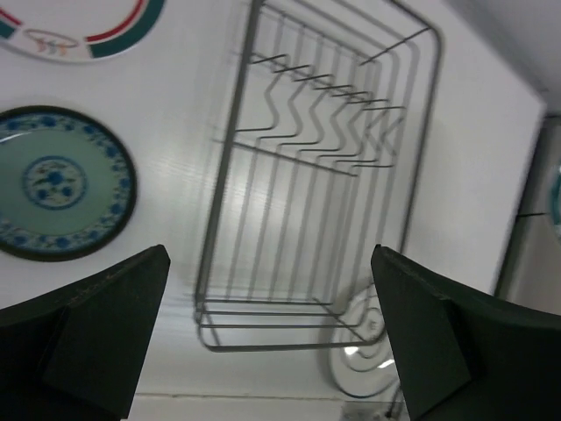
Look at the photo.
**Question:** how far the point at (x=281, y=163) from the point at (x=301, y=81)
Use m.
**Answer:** That's roughly 0.113 metres.

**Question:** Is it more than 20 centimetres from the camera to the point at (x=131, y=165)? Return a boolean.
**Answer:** true

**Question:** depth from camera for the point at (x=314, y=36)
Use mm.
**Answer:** It's roughly 462 millimetres from the lens.

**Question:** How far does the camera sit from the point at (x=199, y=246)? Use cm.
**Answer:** 42.2 centimetres from the camera.

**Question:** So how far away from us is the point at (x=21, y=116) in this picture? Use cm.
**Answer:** I'd say 31.6 centimetres.

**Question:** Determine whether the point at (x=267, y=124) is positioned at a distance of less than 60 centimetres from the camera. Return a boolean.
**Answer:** true

